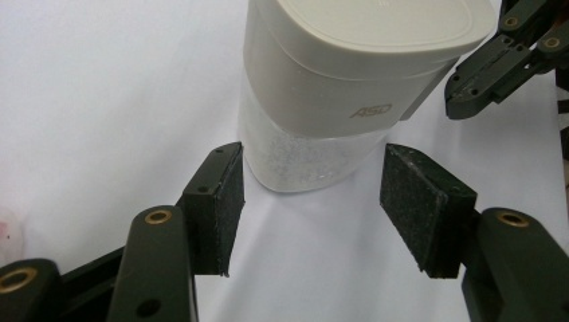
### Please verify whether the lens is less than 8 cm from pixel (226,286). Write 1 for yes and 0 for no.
0

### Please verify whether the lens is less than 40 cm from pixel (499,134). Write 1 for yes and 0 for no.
1

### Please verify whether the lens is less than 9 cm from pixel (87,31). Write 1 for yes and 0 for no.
0

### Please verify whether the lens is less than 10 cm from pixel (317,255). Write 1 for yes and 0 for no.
0

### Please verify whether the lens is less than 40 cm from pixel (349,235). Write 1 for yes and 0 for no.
1

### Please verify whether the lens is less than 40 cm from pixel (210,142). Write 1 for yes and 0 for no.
1

